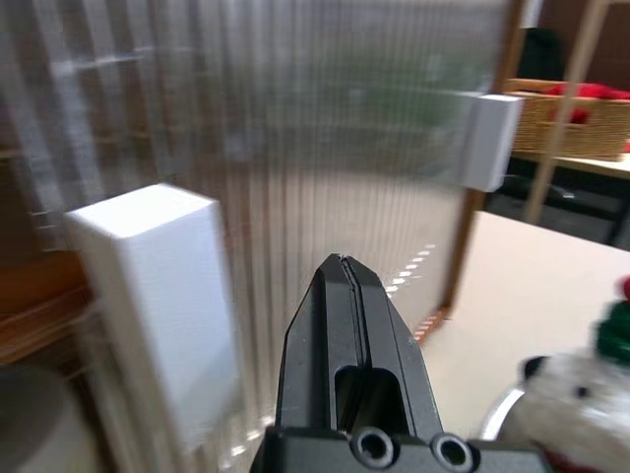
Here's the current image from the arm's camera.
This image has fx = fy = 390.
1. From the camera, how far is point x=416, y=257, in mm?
I'd estimate 219 millimeters.
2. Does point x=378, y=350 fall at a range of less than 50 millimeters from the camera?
no
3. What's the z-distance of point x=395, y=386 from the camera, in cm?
I'd estimate 7 centimeters.
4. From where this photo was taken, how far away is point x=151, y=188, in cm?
Estimated at 8 centimeters.
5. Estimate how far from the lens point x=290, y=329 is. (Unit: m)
Maybe 0.08 meters.
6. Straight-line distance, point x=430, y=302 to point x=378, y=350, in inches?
approx 9 inches
